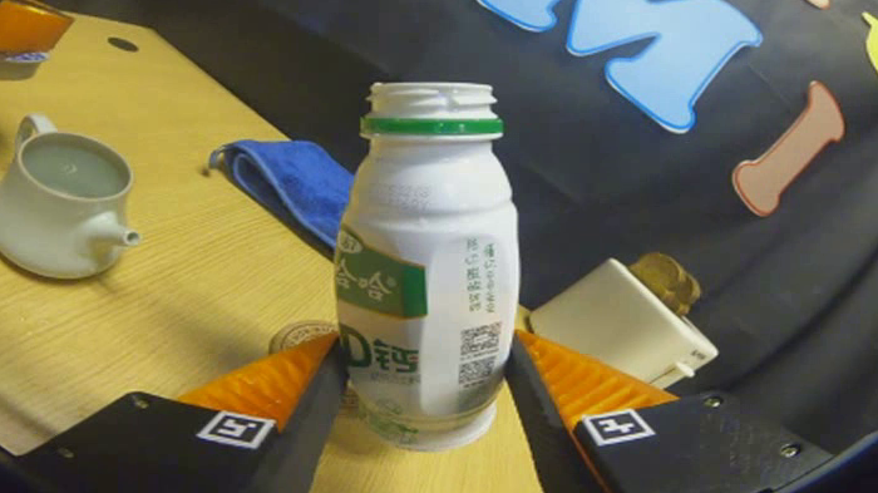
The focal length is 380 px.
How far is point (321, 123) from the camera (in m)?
0.515
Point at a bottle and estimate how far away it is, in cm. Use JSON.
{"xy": [429, 260], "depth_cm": 9.8}
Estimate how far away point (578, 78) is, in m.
0.418
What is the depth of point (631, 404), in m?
0.077
